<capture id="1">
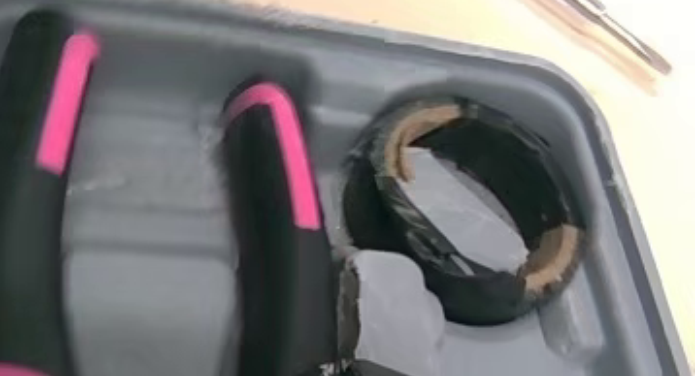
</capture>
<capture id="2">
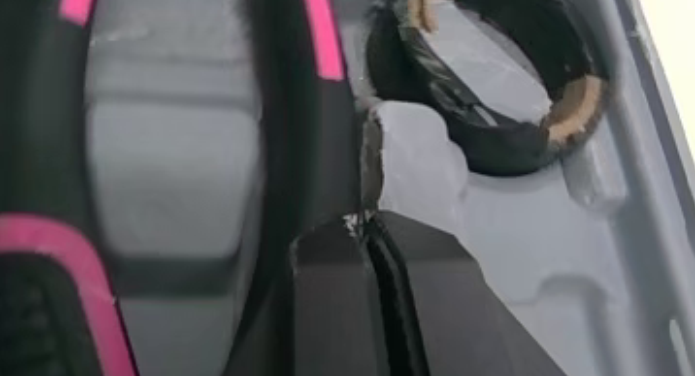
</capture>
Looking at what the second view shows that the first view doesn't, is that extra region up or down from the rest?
down
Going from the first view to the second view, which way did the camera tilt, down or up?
down
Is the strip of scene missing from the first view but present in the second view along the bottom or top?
bottom
